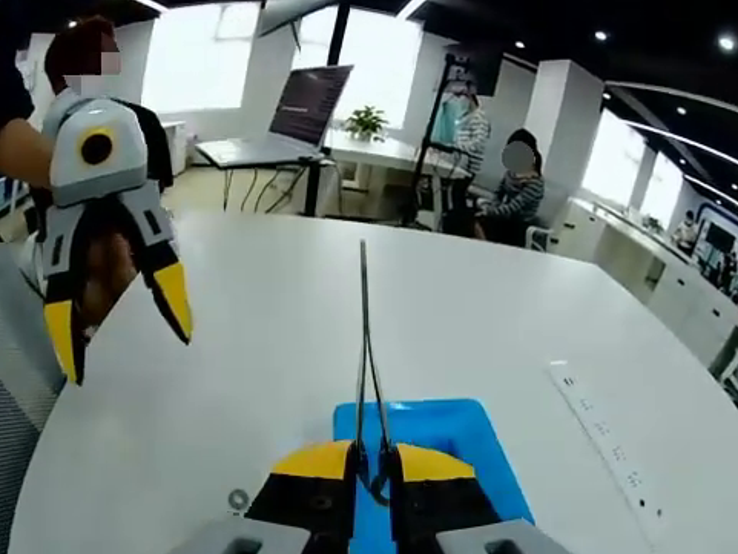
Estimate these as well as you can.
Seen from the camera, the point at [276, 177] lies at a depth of 354.6 cm.
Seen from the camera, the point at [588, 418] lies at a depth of 29.9 cm.
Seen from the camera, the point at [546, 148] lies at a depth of 327.2 cm.
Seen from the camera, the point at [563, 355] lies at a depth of 41.1 cm.
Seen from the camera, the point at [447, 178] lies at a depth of 218.9 cm.
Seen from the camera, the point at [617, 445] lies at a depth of 25.9 cm.
